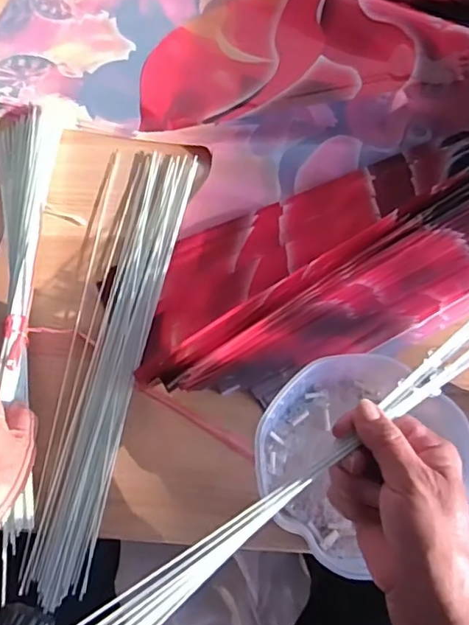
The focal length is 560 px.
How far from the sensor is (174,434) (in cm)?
46.4

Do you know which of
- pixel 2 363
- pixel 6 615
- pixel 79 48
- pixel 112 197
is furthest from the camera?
pixel 79 48

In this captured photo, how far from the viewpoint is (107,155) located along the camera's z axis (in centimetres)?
56.6

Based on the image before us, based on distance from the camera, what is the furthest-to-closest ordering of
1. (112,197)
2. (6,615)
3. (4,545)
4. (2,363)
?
1. (112,197)
2. (2,363)
3. (4,545)
4. (6,615)

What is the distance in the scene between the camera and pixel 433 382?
1.224 feet

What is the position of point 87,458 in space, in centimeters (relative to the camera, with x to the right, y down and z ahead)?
(-12.2, 12.0, 45.1)

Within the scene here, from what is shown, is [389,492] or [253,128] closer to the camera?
[389,492]

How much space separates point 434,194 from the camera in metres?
0.51

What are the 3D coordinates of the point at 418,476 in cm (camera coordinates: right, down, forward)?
(10.2, 9.2, 32.4)

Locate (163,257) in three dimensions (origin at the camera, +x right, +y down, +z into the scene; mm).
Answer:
(-68, -50, 517)

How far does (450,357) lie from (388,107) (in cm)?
32.3

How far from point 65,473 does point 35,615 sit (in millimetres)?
133

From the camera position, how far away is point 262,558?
887mm

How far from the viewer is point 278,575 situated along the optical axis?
88.0cm

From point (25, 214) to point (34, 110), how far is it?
138mm

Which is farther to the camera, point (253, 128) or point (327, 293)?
point (253, 128)

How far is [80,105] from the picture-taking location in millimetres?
581

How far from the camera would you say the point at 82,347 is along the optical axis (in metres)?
0.48

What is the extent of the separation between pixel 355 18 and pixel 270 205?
0.22 metres

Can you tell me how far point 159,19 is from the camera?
0.63 metres

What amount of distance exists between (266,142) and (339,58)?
0.11 meters

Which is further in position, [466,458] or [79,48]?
[79,48]

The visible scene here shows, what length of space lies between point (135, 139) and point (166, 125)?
3.5cm
